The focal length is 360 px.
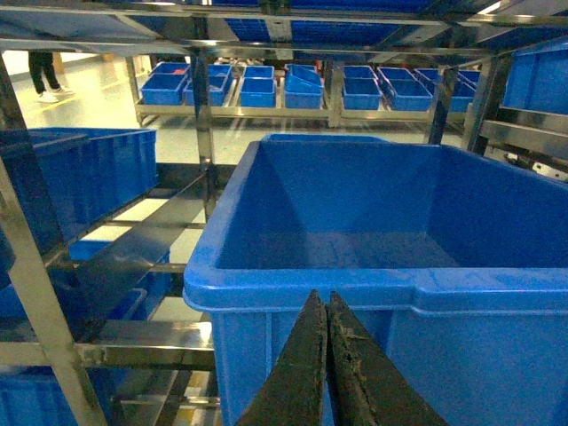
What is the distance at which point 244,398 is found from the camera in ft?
0.73

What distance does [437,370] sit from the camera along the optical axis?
213 millimetres

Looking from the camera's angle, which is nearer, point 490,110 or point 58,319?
point 58,319

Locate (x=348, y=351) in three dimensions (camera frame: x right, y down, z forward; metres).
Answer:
(0.012, 0.027, 0.074)

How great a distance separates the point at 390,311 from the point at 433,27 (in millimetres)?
551

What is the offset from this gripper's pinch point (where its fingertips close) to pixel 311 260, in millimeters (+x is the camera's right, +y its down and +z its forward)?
(26, 39, 468)

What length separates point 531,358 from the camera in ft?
0.69

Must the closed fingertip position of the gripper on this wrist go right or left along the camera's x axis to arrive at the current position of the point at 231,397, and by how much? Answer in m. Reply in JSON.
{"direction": "left", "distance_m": 0.046}

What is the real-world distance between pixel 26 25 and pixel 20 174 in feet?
1.52

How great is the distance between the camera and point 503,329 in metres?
0.20

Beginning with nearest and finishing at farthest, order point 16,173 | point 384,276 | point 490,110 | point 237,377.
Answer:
1. point 384,276
2. point 237,377
3. point 16,173
4. point 490,110

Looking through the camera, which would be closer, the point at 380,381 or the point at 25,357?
the point at 380,381

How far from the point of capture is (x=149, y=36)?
0.69 m

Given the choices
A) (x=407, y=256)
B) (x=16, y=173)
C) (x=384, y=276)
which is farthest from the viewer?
(x=407, y=256)

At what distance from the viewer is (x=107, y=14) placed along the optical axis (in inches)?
20.22

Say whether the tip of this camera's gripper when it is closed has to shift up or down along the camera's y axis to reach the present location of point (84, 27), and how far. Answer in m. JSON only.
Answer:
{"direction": "up", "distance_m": 0.359}

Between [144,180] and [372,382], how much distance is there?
1046 millimetres

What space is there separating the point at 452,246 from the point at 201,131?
73.0 cm

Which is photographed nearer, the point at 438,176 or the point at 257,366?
the point at 257,366

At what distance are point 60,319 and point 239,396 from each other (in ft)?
0.84

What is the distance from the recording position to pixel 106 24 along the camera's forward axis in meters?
0.58

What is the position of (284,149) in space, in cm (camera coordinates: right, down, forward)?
(-1.0, -12.8, 63.3)

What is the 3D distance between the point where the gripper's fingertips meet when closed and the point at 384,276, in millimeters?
93

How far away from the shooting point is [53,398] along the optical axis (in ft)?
2.15

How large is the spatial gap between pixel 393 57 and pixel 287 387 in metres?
0.94

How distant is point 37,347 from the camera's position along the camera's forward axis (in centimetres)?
39.5

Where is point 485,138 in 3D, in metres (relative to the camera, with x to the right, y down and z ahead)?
(0.530, -0.228, 0.963)
